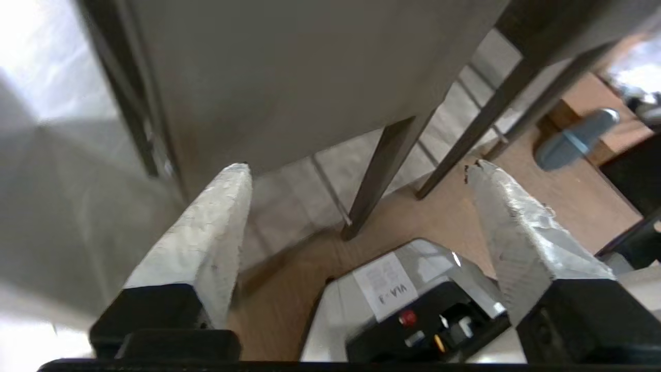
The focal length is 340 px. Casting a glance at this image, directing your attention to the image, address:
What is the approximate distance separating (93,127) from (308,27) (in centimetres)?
92.6

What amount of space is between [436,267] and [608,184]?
1.085m

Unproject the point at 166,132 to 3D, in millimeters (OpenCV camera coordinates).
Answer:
(-113, -40, 230)

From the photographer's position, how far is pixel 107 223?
796 millimetres

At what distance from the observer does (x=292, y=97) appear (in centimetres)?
27.2

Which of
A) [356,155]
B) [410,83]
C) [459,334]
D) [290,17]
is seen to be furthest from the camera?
[356,155]

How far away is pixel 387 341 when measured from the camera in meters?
0.580

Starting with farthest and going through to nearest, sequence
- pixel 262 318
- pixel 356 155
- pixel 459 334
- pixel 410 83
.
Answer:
1. pixel 356 155
2. pixel 262 318
3. pixel 459 334
4. pixel 410 83

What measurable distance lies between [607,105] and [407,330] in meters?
1.176

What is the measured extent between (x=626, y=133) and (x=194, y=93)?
145.9cm

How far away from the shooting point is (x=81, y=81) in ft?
3.140

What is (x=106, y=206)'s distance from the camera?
815 mm

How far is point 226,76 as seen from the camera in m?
0.217

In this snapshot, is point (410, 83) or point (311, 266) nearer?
point (410, 83)

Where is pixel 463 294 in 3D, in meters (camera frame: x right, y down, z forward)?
(0.257, 0.202, 0.649)

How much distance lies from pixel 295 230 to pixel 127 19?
2.552 feet

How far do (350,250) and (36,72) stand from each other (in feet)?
3.311

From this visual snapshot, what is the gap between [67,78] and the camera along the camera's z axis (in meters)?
0.951

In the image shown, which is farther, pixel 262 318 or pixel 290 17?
pixel 262 318

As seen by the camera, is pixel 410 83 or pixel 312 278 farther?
pixel 312 278

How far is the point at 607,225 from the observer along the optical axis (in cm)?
124.6

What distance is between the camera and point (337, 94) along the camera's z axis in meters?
0.305

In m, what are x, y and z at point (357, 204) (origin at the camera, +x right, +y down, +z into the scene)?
(0.058, 0.032, 0.737)
